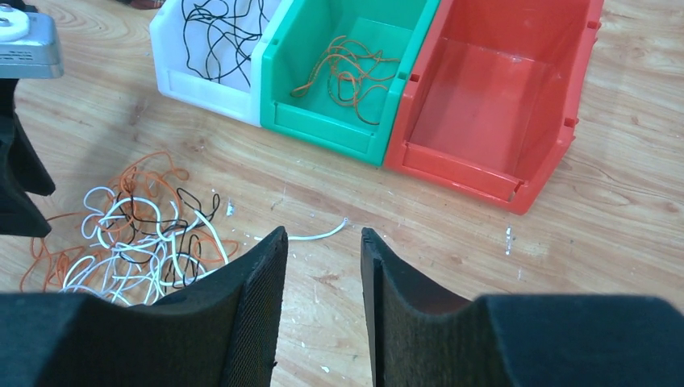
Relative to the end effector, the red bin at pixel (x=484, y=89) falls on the right.
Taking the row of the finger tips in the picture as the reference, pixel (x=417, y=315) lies below it.
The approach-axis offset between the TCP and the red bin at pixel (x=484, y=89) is 21.5 centimetres.
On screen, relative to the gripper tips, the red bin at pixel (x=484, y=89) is higher.
